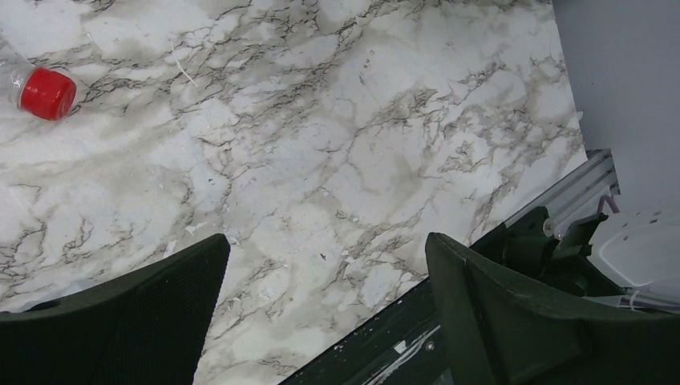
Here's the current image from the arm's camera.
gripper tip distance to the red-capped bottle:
0.216 m.
